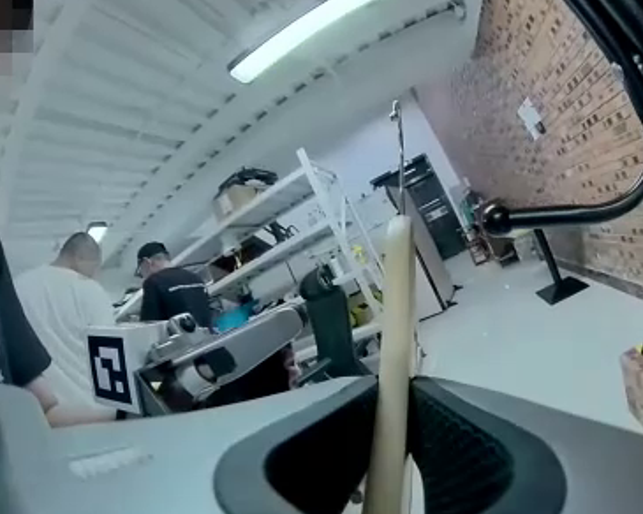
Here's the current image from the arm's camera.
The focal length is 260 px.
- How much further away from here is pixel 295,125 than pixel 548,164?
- 1.0 m
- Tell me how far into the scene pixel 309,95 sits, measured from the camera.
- 2.3 m
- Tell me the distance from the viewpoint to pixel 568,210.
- 0.1 m
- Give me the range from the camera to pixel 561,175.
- 1.4 m
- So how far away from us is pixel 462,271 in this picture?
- 3.7 m
